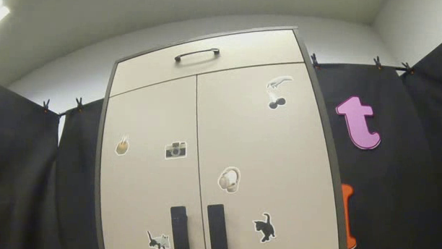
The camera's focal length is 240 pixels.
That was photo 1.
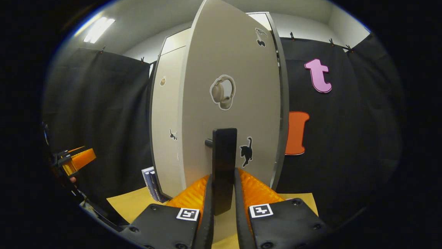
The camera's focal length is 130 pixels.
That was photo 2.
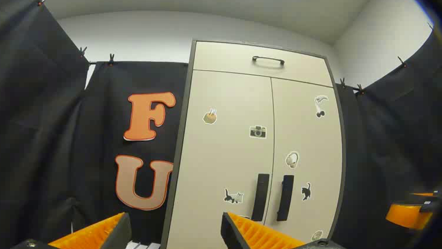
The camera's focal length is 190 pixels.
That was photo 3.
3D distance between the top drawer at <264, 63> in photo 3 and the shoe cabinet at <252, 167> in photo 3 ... 0.399 m
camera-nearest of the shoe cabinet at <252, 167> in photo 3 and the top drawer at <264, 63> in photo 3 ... The shoe cabinet
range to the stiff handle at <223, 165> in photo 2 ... 0.126 m
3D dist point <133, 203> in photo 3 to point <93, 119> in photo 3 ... 0.595 m
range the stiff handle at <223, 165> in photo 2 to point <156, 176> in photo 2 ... 0.603 m
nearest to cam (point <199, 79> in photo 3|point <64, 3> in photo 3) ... Point <199, 79> in photo 3
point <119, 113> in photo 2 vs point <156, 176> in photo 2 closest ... Point <156, 176> in photo 2
